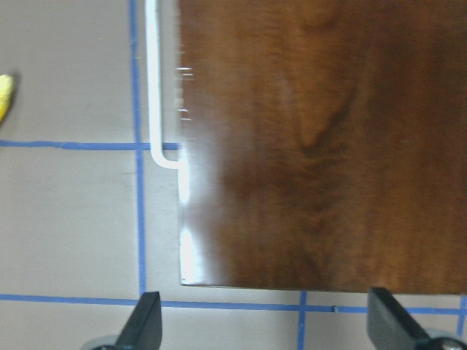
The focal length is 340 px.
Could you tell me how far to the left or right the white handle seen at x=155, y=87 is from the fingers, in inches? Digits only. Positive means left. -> 5.0
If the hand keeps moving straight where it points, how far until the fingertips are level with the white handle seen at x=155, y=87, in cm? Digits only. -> 32.3
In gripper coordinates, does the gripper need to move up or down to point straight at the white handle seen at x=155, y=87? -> up
